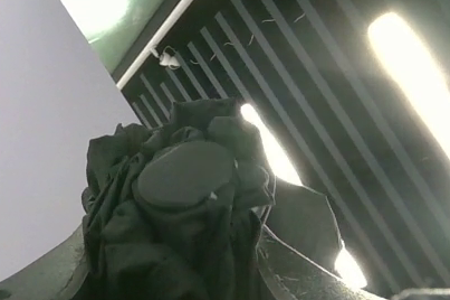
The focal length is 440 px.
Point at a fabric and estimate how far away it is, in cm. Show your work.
Location: (178, 294)
Edge pixels: (91, 269), (256, 263)
Apparent size = √((256 − 91)² + (269 − 263)²) = 165 px
True size ≈ 3.6 cm
Depth = focal length × true size ÷ apparent size = 440 × 3.6 ÷ 165 = 9.6 cm
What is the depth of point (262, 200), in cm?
10.6
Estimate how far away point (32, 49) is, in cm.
94.2
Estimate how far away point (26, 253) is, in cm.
81.3
